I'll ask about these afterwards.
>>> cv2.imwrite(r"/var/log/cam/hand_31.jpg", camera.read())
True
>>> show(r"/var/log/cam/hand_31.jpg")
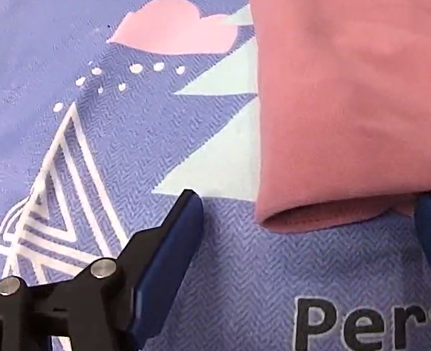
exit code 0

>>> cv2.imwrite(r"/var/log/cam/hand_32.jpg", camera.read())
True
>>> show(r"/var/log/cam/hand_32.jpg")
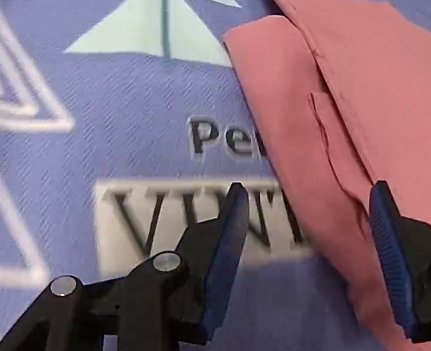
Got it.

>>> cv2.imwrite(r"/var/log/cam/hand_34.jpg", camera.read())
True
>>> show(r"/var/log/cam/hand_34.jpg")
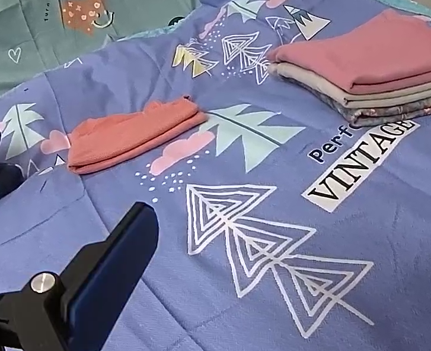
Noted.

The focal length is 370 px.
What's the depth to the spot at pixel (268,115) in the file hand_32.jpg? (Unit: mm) The spot at pixel (268,115) in the file hand_32.jpg lies at roughly 165 millimeters from the camera.
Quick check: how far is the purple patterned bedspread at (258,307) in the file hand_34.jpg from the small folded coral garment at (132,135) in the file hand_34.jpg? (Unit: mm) Between the purple patterned bedspread at (258,307) in the file hand_34.jpg and the small folded coral garment at (132,135) in the file hand_34.jpg, the distance is 288 millimeters.
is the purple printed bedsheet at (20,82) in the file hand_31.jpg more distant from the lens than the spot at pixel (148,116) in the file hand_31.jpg Yes.
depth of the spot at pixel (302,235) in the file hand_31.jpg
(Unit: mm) The distance between the lens and the spot at pixel (302,235) in the file hand_31.jpg is 123 millimeters.
